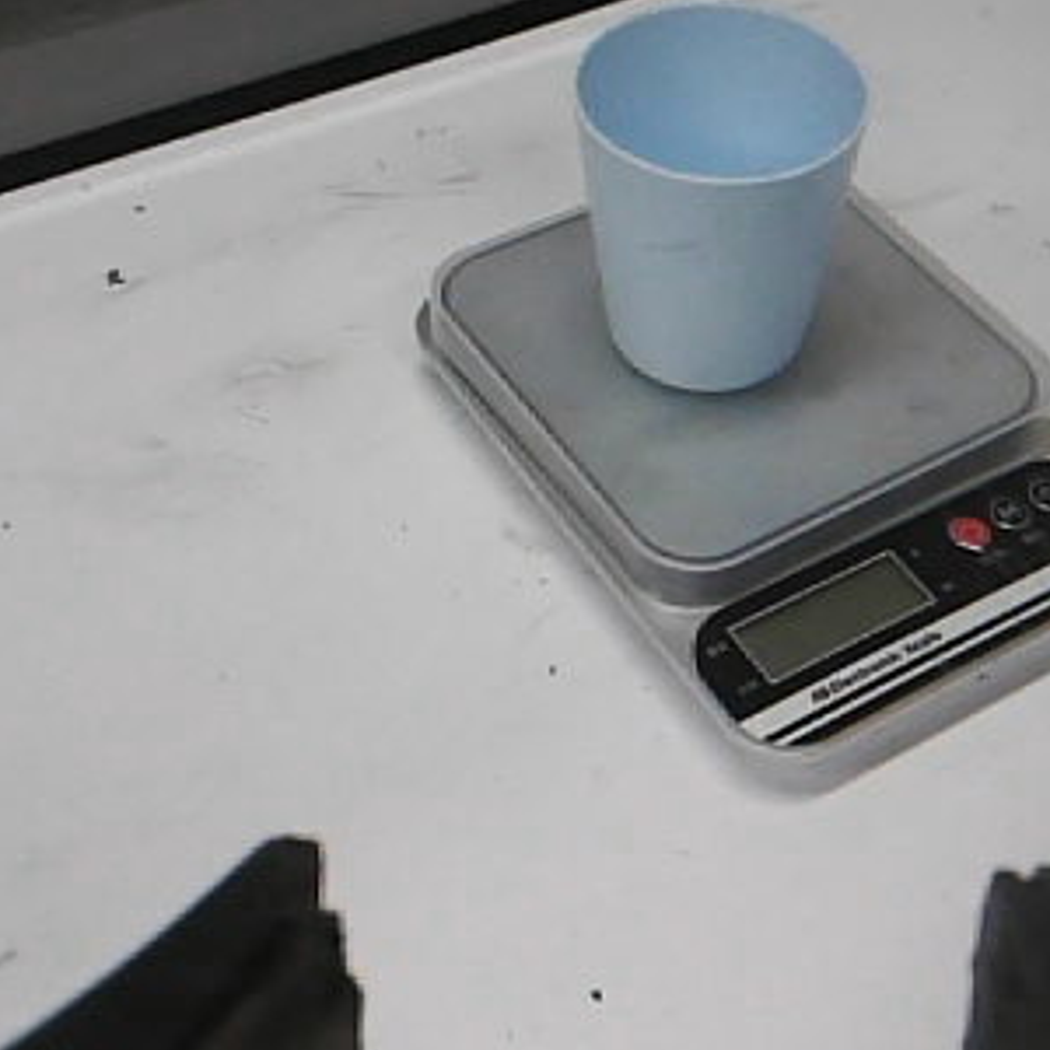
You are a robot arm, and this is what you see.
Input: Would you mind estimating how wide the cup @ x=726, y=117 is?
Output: 2.5 inches
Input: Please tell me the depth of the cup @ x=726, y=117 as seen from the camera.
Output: 18.4 inches
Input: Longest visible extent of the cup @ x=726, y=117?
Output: 4.0 inches
